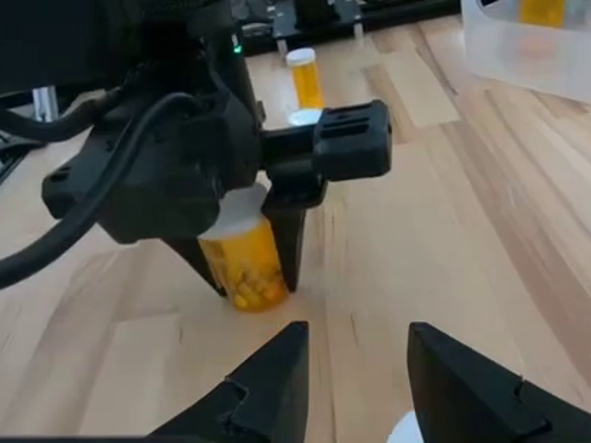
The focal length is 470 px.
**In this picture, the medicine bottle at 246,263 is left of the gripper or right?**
My answer: left.

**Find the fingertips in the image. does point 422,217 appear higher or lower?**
In the image, point 422,217 appears higher than the fingertips.

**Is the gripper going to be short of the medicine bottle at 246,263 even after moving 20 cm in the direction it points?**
no

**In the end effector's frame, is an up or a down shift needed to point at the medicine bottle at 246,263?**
The gripper should go down.

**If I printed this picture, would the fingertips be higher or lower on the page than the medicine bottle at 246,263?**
In the picture, the fingertips appear lower than the medicine bottle at 246,263.

